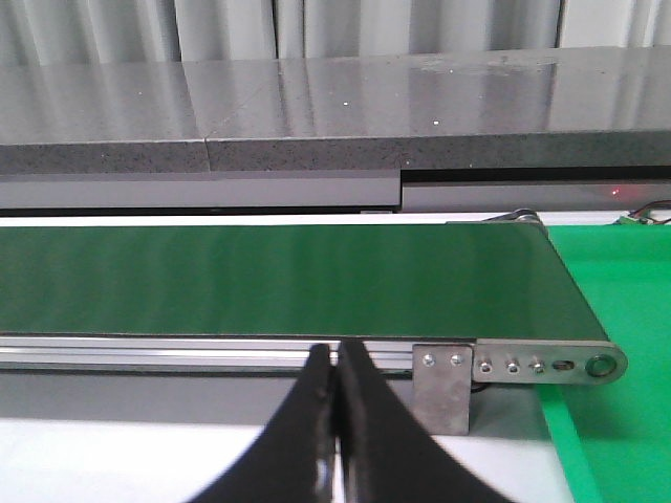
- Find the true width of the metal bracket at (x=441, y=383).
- 3.4 cm
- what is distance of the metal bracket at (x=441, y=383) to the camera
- 30.9 cm
